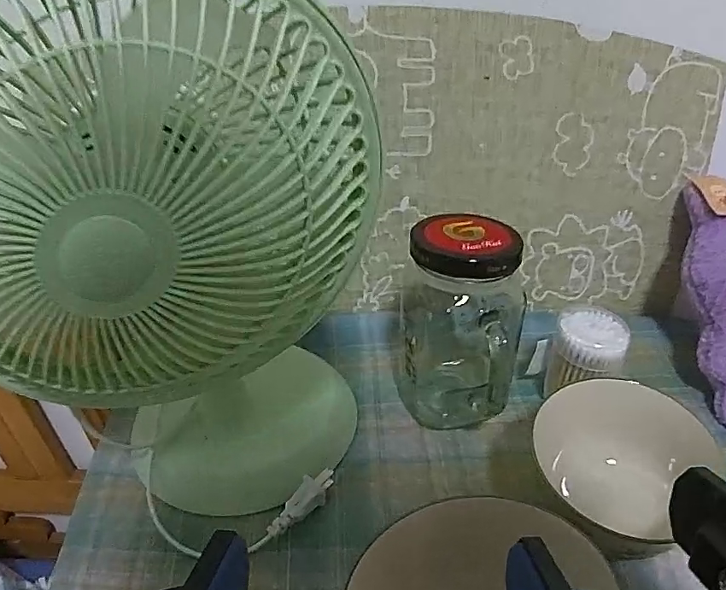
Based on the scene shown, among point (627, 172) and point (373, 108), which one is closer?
point (373, 108)

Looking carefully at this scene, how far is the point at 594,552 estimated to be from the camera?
20.3 cm

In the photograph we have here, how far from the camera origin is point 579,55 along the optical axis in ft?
1.180

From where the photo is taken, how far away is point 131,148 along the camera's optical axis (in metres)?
0.150

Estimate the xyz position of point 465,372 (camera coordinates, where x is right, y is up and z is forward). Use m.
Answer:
(0.066, -0.049, 0.329)

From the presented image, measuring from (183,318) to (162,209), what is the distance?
0.159ft

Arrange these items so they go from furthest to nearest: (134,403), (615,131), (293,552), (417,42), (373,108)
(615,131), (417,42), (293,552), (134,403), (373,108)

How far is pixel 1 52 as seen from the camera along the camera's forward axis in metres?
0.126

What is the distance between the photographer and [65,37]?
130 mm

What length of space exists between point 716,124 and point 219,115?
1.423 ft

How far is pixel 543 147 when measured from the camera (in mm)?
400

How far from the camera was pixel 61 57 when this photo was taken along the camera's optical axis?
0.129m

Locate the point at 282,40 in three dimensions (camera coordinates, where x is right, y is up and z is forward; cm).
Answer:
(-2.7, 8.7, 16.2)

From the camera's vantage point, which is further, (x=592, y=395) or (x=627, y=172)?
(x=627, y=172)

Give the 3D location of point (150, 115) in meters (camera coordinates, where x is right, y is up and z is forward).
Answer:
(-0.064, 0.058, 0.147)

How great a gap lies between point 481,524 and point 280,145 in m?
0.189

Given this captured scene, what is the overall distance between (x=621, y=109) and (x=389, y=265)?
24.2 centimetres

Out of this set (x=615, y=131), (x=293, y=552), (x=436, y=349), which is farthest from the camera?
(x=615, y=131)

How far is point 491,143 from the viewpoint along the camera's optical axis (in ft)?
1.312

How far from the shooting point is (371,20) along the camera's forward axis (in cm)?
34.8

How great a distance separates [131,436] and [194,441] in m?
0.061

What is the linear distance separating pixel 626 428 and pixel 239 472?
252 millimetres

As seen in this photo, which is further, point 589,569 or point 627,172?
point 627,172
